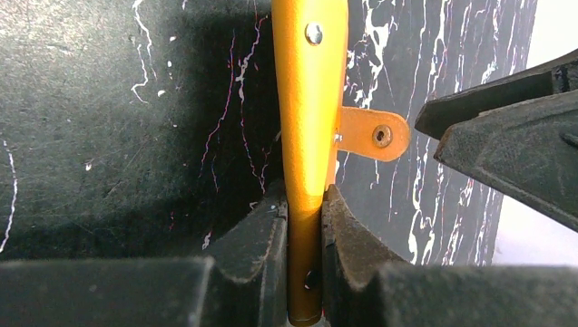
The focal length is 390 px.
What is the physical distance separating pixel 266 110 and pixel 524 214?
2.008 ft

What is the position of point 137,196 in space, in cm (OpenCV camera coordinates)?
(-4.5, 1.0, 12.0)

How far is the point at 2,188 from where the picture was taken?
9.4cm

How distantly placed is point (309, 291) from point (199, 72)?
0.08 m

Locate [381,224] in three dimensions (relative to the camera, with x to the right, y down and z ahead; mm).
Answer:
(62, 40, 262)

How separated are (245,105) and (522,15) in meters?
0.52

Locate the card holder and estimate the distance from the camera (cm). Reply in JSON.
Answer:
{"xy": [309, 79], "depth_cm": 10.8}

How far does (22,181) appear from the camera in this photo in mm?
96

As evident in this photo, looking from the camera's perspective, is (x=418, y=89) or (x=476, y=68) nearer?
(x=418, y=89)

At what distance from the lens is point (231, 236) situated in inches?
3.71

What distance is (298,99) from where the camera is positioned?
0.355ft

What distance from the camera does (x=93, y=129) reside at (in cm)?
10.7

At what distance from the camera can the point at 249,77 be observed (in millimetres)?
146

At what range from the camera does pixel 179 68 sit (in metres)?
0.12

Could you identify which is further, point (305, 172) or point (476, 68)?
point (476, 68)

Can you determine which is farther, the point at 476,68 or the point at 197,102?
the point at 476,68

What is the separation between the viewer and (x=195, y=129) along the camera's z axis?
0.13 meters

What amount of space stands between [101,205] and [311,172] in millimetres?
59
